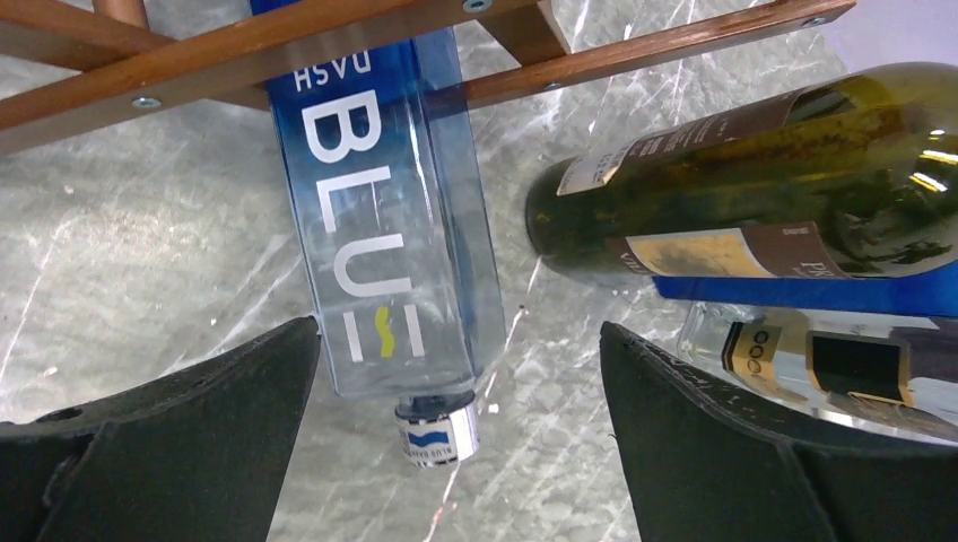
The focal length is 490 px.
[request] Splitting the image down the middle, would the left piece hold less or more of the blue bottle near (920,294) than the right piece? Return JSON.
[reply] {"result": "less"}
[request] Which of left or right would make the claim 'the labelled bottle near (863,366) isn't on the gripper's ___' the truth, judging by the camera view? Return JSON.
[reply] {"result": "left"}
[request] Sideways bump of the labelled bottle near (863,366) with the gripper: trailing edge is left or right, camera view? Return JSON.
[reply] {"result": "left"}
